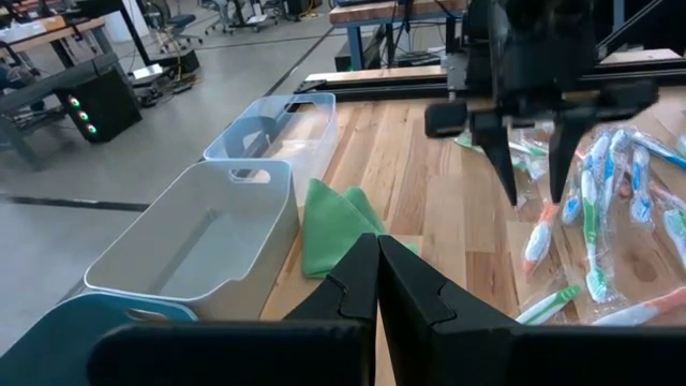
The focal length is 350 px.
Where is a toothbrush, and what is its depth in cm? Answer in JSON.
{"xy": [534, 316], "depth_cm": 28.6}
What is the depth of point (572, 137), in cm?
29.9
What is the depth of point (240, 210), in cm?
45.5
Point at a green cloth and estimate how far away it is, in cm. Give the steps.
Position in the image: (341, 218)
Edges: (303, 228), (385, 230)
Apparent size = √((385 − 303)² + (230 − 228)²) = 82 px
Physical size ≈ 9.3 cm
Distance from the camera = focal length × physical size ÷ apparent size = 350 × 9.3 ÷ 82 = 39.7 cm
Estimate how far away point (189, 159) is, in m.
2.569
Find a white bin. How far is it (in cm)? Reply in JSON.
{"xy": [198, 253], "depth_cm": 41.2}
